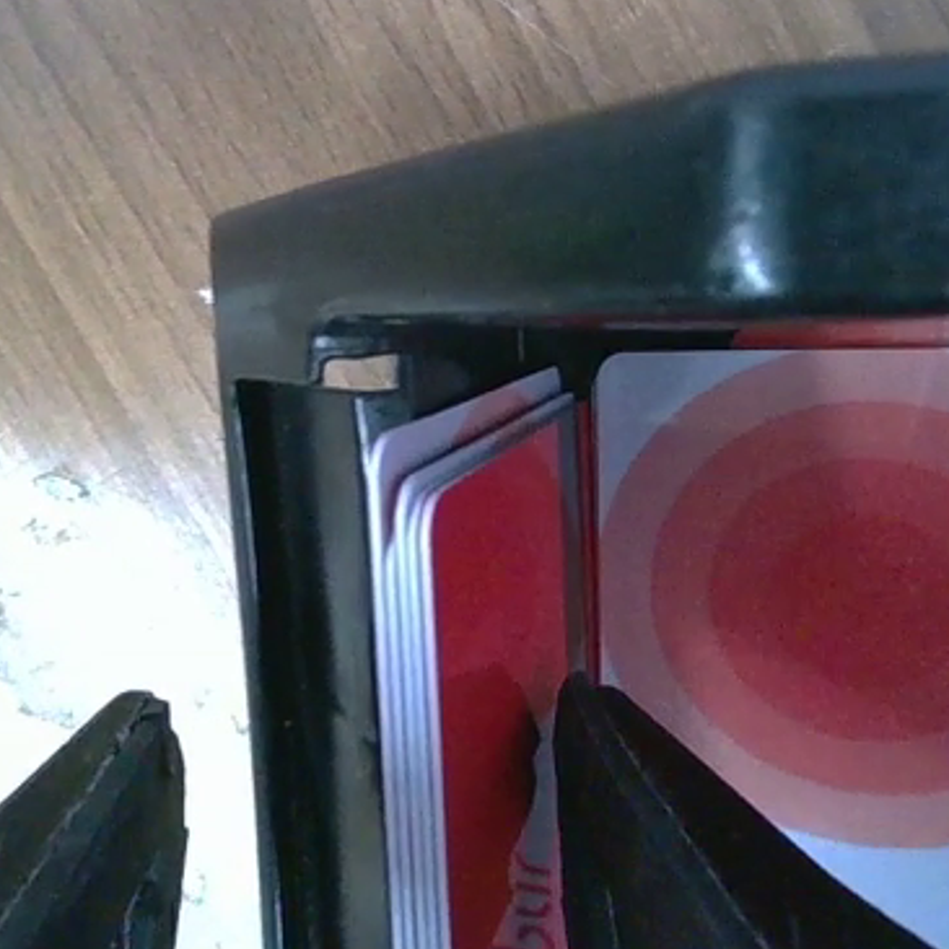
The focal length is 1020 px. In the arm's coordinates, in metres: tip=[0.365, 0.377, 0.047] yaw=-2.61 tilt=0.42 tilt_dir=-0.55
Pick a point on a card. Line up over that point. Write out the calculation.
Card: pixel (888, 566)
Spot straight below the gripper: (369, 744)
Offset right in the picture ≈ 0.049 m
Offset up in the picture ≈ 0.015 m
Picture right, in the arm's axes = (cos(yaw), sin(yaw)) = (cos(-2.61), sin(-2.61)) = (-0.862, -0.507)
Picture up, in the arm's axes = (-sin(yaw), cos(yaw)) = (0.507, -0.862)
Move = offset right * picture right + offset up * picture up = 0.049 * (-0.862, -0.507) + 0.015 * (0.507, -0.862) = (-0.035, -0.038) m
Target = tip + move = (0.365, 0.377) + (-0.035, -0.038) = (0.330, 0.339) m
Distance to move = sqrt((-0.035)^2 + (-0.038)^2) = 0.052 m
Lined up before the move (within 0.02 m)? 0.052 >= 0.02, so no
